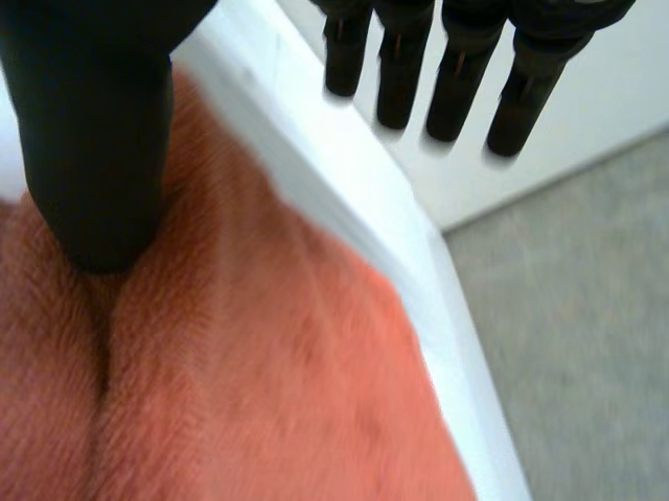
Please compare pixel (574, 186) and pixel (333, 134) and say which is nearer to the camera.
pixel (333, 134)
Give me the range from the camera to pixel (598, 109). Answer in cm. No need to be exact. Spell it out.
sixty-seven centimetres
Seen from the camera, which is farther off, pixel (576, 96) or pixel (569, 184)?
pixel (569, 184)
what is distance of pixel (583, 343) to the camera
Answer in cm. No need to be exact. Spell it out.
sixty-one centimetres
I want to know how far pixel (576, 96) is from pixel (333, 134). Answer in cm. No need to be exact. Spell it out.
forty-four centimetres
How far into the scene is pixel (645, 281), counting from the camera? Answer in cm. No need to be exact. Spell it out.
sixty-one centimetres
